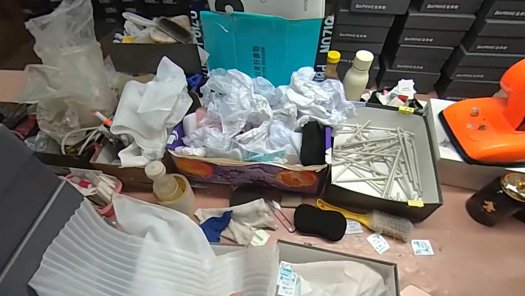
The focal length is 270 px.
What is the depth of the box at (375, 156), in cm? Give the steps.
Endpoints: (321, 196), (442, 196)
Physical size: about 33.8 cm
Size in pixels = 442 - 321 = 121 px
Depth = focal length * physical size / size in pixels = 270 * 33.8 / 121 = 75.4 cm
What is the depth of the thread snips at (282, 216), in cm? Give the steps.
Endpoints: (270, 200), (292, 233)
Physical size: about 10.4 cm
Size in pixels = sqrt((292 - 270)^2 + (233 - 200)^2) = 40 px
Depth = focal length * physical size / size in pixels = 270 * 10.4 / 40 = 70.2 cm
